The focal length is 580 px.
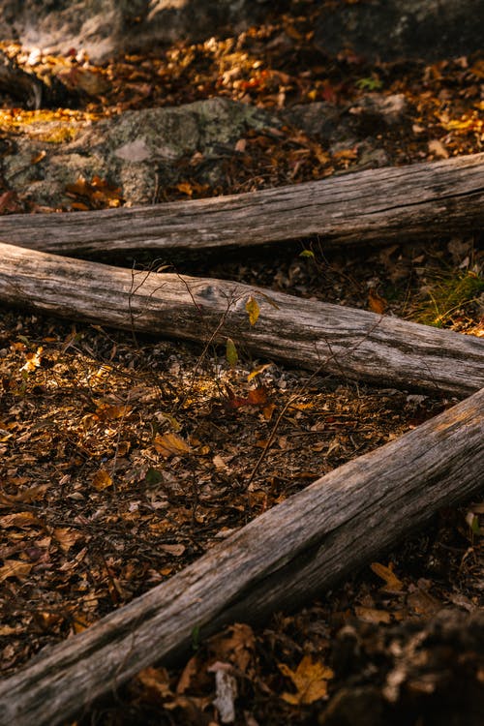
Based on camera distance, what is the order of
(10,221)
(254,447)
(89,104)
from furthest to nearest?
1. (89,104)
2. (10,221)
3. (254,447)

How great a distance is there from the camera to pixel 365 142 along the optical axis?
4859 millimetres

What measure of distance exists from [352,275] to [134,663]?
9.80 feet

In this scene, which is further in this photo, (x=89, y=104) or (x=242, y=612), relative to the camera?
(x=89, y=104)

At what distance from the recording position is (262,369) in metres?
3.41

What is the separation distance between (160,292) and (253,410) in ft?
3.19

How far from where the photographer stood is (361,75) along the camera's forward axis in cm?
557

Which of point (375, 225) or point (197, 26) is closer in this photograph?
point (375, 225)

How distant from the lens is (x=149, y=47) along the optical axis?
6.38 m

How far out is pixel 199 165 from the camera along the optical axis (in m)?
4.89

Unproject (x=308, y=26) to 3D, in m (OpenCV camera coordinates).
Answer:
(0.68, -3.44, 5.94)

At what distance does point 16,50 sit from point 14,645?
6.75 m

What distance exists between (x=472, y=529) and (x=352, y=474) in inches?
22.1

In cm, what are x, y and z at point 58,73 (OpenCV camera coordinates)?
(-196, -310, 622)

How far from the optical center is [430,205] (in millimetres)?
3850

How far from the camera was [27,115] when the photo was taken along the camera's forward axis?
5555 millimetres

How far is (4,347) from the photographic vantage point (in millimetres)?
3748

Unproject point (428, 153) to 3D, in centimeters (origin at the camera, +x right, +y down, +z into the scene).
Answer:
(150, -168, 467)

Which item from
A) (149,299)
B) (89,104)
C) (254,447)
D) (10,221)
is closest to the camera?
(254,447)

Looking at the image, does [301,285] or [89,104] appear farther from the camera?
[89,104]

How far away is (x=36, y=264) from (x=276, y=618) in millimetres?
2757

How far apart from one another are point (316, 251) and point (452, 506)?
2148 mm

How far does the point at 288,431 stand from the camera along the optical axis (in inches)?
119
